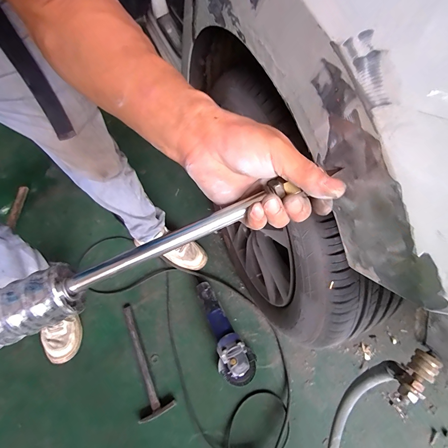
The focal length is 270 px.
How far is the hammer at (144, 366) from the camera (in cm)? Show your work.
Edges: (128, 303), (144, 423)
True size across the view ≈ 34.0 cm
Size in the image = sqrt((144 - 128)^2 + (423 - 303)^2) = 121 px
Depth = focal length * true size / size in the image = 270 * 34.0 / 121 = 75.9 cm
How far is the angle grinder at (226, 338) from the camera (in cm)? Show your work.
Edges: (196, 286), (253, 376)
True size across the view ≈ 30.2 cm
Size in the image = sqrt((253 - 196)^2 + (376 - 286)^2) = 107 px
Depth = focal length * true size / size in the image = 270 * 30.2 / 107 = 76.2 cm
